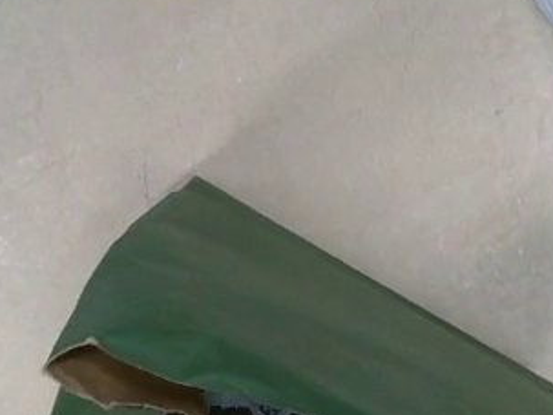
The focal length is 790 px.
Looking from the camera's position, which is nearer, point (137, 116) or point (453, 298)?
point (137, 116)

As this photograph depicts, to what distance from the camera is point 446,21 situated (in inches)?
14.79

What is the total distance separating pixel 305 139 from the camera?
1.229 ft

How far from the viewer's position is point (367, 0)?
0.37 meters

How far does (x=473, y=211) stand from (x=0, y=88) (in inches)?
9.05

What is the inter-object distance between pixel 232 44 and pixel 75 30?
7.0 centimetres

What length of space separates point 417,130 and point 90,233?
0.532ft

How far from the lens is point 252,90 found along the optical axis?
1.206 feet

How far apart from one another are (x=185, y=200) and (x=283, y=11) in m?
0.10

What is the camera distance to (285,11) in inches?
14.36

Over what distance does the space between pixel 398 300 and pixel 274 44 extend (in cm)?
13.5

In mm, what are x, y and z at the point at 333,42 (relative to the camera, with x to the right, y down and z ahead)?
(26, -74, 370)

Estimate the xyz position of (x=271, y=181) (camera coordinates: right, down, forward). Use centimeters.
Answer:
(-0.3, -1.1, 37.5)

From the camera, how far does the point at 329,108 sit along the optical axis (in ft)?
1.23

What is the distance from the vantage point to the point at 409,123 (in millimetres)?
381

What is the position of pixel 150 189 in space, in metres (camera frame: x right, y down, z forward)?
(-0.059, -0.008, 0.367)

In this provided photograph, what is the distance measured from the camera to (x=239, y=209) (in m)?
0.36

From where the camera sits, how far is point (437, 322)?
39.5 centimetres

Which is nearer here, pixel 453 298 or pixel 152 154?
pixel 152 154

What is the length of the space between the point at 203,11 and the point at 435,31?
0.11 m
